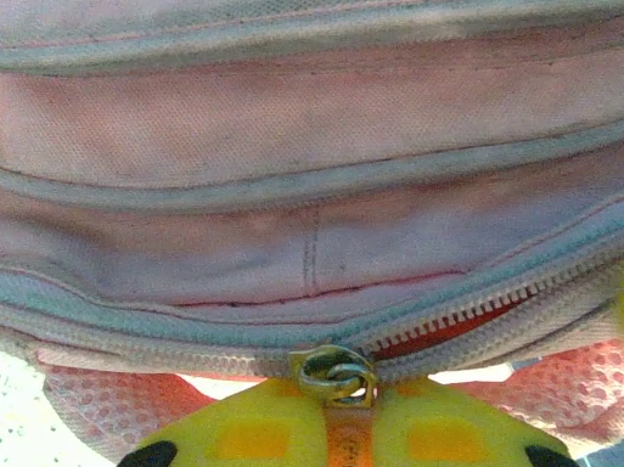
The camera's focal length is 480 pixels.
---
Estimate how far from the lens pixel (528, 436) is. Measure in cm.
6.3 centimeters
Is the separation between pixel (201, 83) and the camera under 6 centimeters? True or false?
false
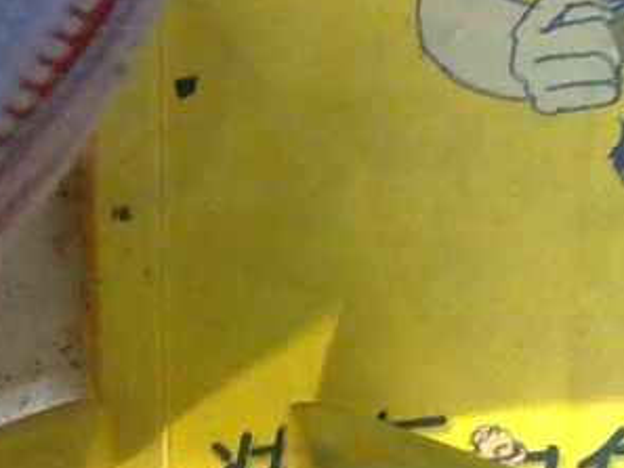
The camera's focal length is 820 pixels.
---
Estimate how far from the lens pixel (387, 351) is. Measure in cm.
9.7 centimeters
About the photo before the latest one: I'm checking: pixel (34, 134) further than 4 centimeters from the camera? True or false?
true
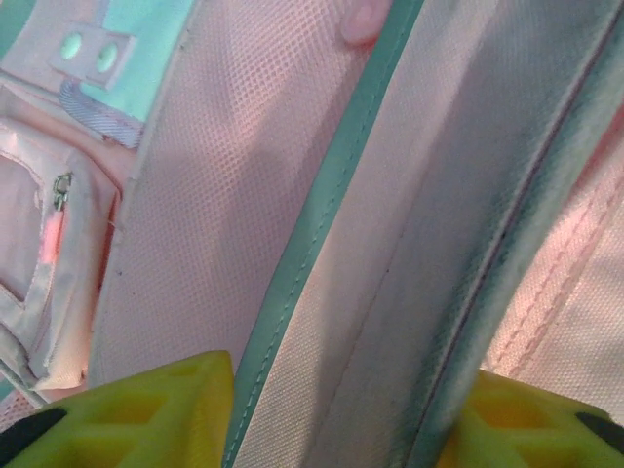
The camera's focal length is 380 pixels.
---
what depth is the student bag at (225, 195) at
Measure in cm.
12.1 centimeters
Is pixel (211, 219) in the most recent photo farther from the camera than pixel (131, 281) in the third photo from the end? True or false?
true
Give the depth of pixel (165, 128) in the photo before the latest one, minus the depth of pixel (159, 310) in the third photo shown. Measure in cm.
-5.0 centimeters
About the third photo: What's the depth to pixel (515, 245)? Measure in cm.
6.3 centimeters
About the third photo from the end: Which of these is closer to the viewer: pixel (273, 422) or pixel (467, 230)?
pixel (273, 422)
